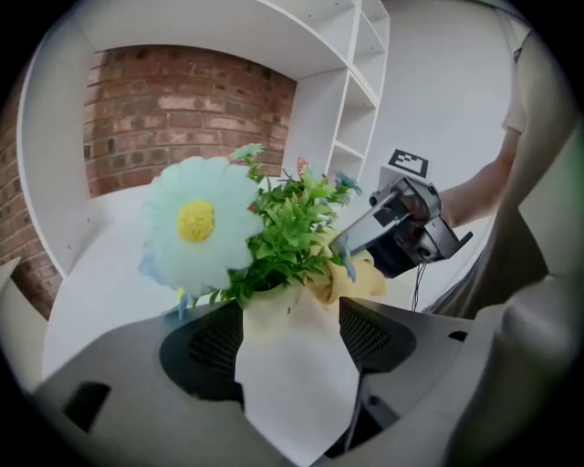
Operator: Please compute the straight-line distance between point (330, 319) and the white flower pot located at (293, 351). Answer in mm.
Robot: 69 mm
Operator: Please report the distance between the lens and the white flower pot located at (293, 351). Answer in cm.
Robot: 12.8 cm
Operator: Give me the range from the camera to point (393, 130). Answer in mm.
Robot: 616 mm
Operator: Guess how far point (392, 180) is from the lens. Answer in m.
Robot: 0.154 m
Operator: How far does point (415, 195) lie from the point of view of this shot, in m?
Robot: 0.123 m
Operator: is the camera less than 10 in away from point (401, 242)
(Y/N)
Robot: Y
